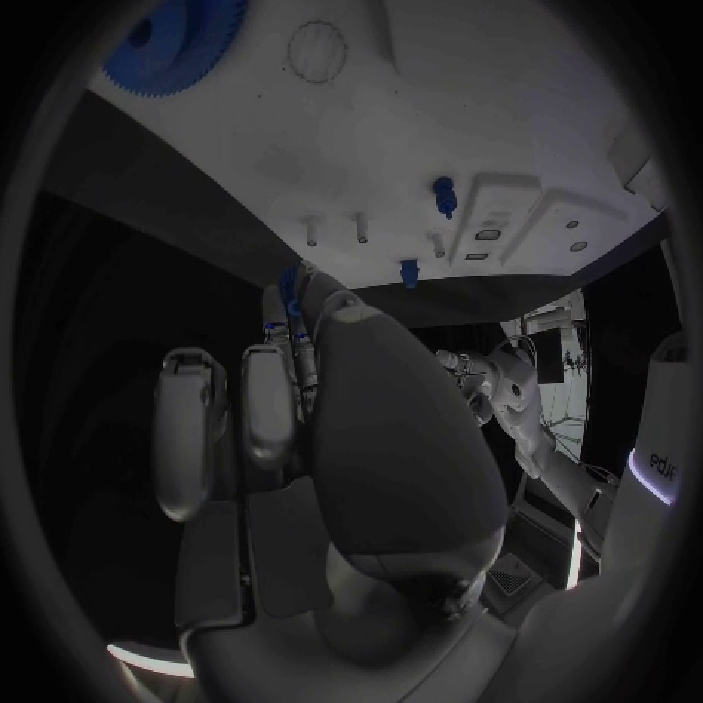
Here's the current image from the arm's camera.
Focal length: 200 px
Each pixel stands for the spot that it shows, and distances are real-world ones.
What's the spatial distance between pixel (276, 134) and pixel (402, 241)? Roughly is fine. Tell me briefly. Roughly 136 mm.
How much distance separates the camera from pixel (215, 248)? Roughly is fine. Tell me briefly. Roughly 157 mm.
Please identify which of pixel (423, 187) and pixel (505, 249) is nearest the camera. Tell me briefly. Pixel (423, 187) is nearer the lens.
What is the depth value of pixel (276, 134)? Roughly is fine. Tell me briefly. The camera is 75 mm from pixel (276, 134).
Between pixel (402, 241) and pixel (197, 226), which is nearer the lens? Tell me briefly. It's pixel (197, 226).
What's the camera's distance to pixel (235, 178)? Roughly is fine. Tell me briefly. It's about 95 mm away.
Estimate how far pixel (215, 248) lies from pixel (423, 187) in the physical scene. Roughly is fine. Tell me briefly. 185 mm
